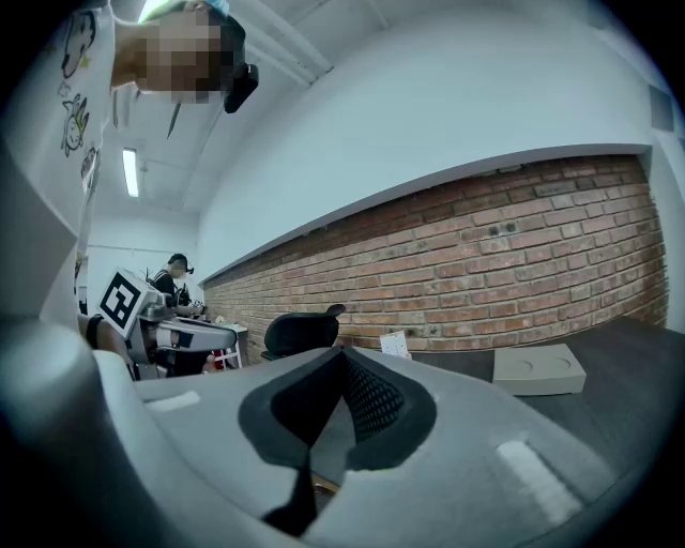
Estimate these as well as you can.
<question>The spot at (390, 317) — depth?</question>
<answer>68.8 cm</answer>
<question>Can you estimate how far the spot at (437, 229) is from the spot at (423, 242)?</question>
<answer>7.7 cm</answer>
<question>What's the length of the vector from the spot at (485, 254) to the spot at (390, 317)?</question>
<answer>46.5 cm</answer>
